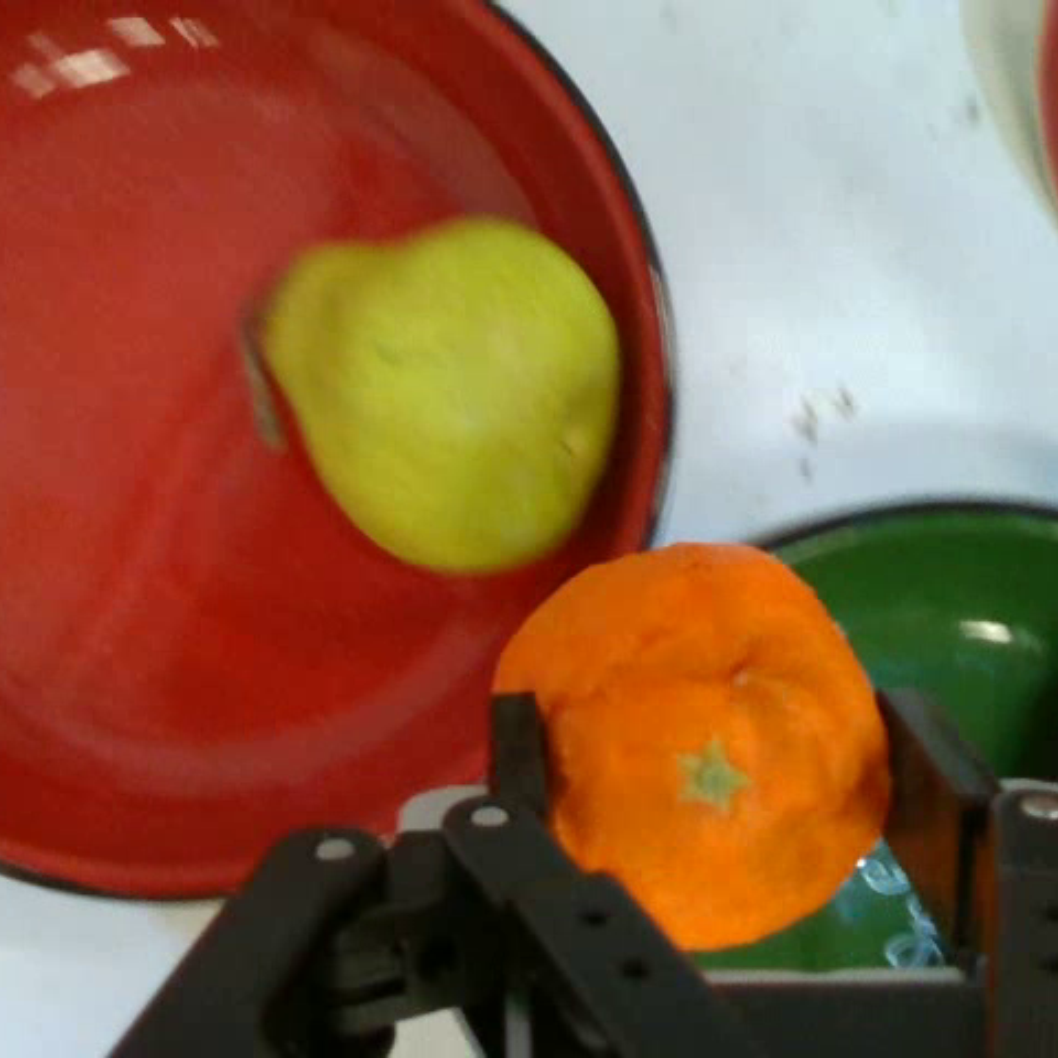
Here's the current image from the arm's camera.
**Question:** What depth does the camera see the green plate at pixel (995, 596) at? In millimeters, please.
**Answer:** It's 332 millimeters away.

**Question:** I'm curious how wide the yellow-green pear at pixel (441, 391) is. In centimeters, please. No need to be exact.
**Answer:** It's about 8 centimeters across.

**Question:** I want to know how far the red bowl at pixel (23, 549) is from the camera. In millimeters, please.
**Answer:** Estimated at 357 millimeters.

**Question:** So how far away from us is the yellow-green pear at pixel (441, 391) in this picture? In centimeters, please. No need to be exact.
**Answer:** The camera is 28 centimeters from the yellow-green pear at pixel (441, 391).

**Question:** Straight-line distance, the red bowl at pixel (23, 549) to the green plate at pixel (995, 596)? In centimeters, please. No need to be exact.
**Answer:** The distance is about 25 centimeters.

